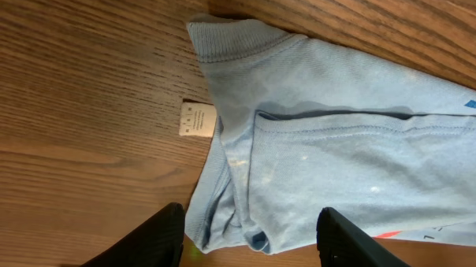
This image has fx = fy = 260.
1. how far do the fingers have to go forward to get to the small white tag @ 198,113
About 8.1 centimeters, forward only.
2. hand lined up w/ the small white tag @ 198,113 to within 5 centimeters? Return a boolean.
True
